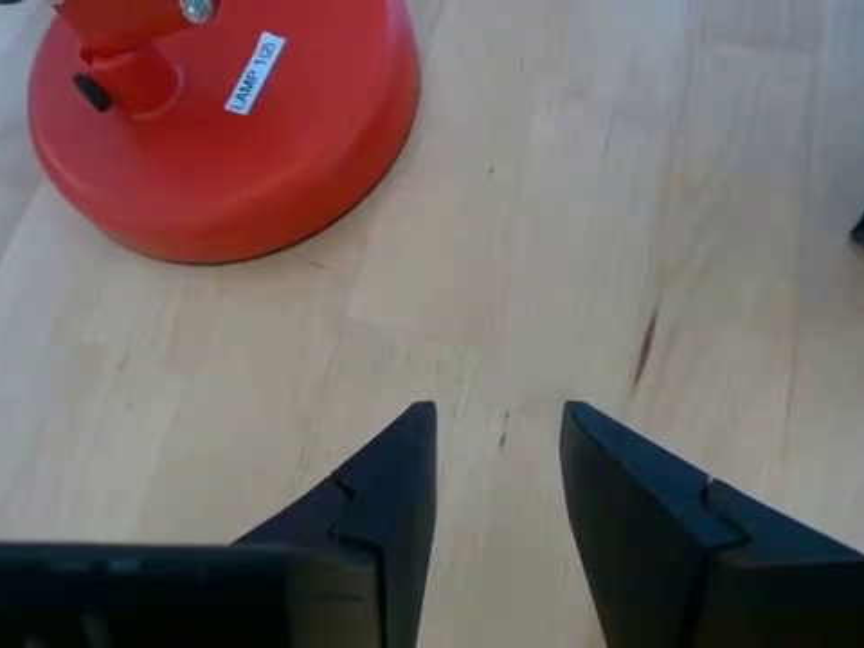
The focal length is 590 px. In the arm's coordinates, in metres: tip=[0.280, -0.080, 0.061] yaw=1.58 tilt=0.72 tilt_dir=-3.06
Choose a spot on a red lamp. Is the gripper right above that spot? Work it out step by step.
Red lamp: pixel (222, 114)
Where the gripper would land: (481, 478)
Gap right in the image ≈ -0.084 m
Gap up in the image ≈ 0.119 m
Image right, in the arm's axes = (cos(yaw), sin(yaw)) = (cos(1.58), sin(1.58)) = (-0.009, 1.000)
Image up, in the arm's axes = (-sin(yaw), cos(yaw)) = (-1.000, -0.009)
Move = gap right × image right + gap up × image up = -0.084 × (-0.009, 1.000) + 0.119 × (-1.000, -0.009) = (-0.118, -0.085) m
Goal = tip + move = (0.280, -0.080) + (-0.118, -0.085) = (0.162, -0.165) m
Distance to move = √((-0.118)² + (-0.085)²) = 0.145 m
Lined up (within 0.02 m)? 0.145 ≥ 0.02, so no
